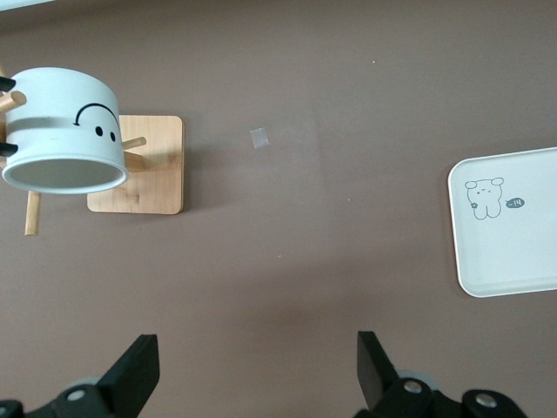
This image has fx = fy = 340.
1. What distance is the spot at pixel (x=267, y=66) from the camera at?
approximately 53.8 centimeters
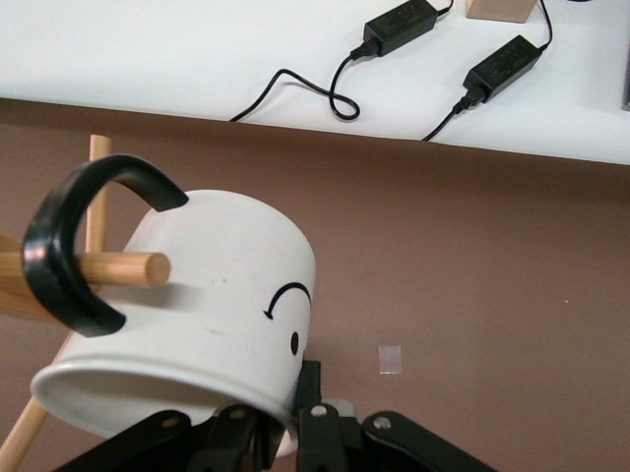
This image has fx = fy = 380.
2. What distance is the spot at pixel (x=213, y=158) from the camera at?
approximately 49.2 centimeters
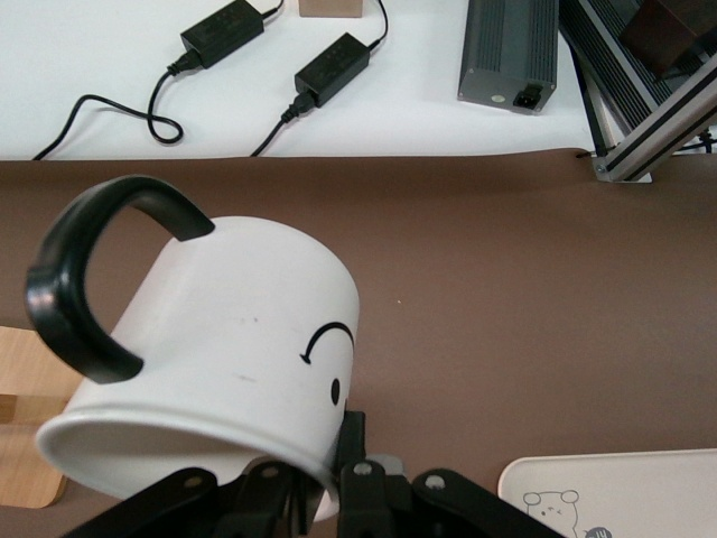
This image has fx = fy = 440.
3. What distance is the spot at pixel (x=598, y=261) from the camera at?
approximately 54.0 centimeters
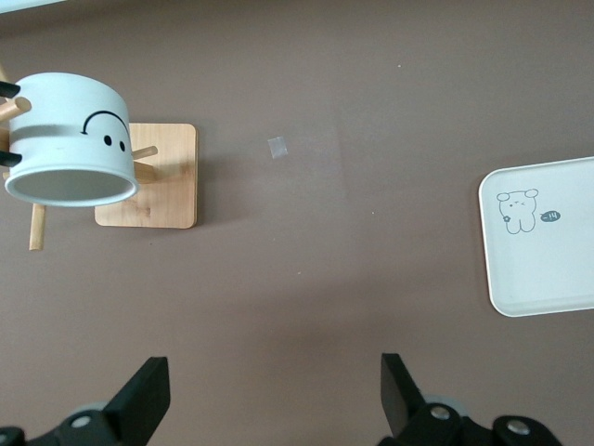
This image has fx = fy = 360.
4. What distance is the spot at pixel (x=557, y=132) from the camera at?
approximately 52.0 centimeters
